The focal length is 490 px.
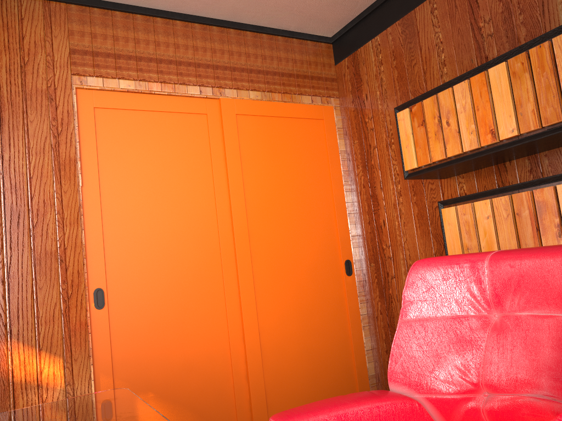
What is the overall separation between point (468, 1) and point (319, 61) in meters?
1.18

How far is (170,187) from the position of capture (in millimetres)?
2843

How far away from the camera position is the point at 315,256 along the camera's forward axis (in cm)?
322

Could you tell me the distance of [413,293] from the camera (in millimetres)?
1276

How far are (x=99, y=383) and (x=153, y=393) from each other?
30 centimetres

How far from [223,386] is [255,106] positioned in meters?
1.74

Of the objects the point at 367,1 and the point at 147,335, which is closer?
the point at 147,335

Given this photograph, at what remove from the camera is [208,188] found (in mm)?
2959

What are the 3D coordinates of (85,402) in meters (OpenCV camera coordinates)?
(-0.59, 0.58, 1.48)

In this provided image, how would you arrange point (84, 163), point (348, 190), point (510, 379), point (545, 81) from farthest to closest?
point (348, 190) → point (84, 163) → point (545, 81) → point (510, 379)

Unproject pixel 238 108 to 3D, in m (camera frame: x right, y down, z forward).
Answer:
(-0.27, -0.65, 3.10)

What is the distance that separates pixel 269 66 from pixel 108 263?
64.4 inches

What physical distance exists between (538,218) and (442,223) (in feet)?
1.64

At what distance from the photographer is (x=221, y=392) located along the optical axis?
2798 millimetres

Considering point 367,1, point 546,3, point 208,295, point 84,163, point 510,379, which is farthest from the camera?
point 367,1

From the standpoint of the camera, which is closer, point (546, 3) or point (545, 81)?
point (545, 81)

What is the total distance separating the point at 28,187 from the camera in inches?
95.8

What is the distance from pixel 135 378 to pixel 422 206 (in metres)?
1.86

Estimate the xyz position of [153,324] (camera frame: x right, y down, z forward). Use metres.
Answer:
(-0.70, 0.63, 2.68)

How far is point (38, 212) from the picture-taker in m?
2.44

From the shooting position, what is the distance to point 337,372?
3.16 m

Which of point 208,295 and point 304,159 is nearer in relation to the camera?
point 208,295

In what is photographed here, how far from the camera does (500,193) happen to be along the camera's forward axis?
2.07 m
